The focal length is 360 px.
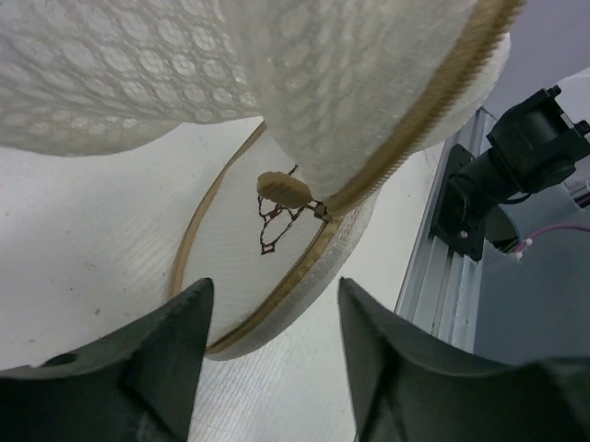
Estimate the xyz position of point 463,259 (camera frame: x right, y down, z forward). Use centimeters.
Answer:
(18.6, 4.0, 40.9)

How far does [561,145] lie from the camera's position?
13.40 inches

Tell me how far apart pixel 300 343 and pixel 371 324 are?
0.179 meters

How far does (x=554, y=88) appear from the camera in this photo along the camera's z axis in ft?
1.129

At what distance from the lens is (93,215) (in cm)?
23.8

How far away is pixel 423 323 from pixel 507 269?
7.20 inches

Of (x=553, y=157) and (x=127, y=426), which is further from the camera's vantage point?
(x=553, y=157)

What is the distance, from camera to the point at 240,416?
22.1 centimetres

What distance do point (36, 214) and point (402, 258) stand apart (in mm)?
308

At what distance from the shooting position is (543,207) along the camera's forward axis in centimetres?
58.4

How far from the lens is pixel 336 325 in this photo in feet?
0.944

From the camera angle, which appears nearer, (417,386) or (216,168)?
(417,386)

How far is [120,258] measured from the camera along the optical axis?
23.3 centimetres

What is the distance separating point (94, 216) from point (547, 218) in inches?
24.77

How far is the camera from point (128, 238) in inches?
9.52

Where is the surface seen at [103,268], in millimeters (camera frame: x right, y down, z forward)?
(-124, 28, 225)

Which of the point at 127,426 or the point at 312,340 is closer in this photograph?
the point at 127,426
